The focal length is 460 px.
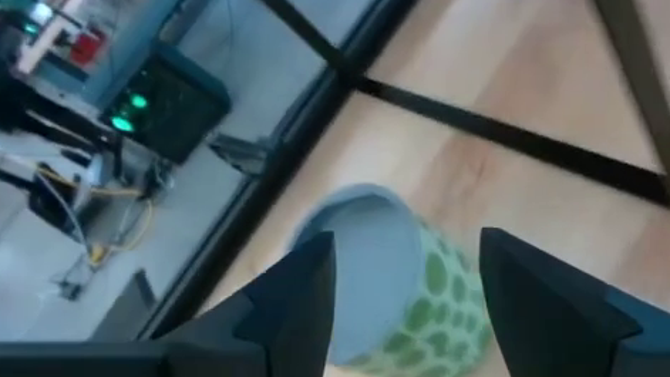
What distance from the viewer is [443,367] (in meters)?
0.162

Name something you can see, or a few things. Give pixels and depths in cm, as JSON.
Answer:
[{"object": "can", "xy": [400, 292], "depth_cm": 14.4}]

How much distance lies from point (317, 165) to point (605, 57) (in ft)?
0.571

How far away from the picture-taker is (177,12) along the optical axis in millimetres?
2582

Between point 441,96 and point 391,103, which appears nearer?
point 441,96

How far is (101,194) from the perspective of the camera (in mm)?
2634

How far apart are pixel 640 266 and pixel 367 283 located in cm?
9.4

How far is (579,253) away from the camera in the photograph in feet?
0.551

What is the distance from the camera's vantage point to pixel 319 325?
3.43 inches

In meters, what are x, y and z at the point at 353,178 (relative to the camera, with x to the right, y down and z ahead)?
(0.011, -0.006, 0.272)

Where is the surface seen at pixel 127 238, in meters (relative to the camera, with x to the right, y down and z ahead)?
(-1.051, 0.251, 2.410)

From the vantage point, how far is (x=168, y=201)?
2295 millimetres

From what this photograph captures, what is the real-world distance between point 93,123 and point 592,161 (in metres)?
2.769

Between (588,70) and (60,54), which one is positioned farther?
(60,54)

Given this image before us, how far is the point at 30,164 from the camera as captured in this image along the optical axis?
266.6 cm

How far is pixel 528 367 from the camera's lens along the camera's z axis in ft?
0.265

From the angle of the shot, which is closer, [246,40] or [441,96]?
[441,96]

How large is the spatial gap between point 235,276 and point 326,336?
0.714ft
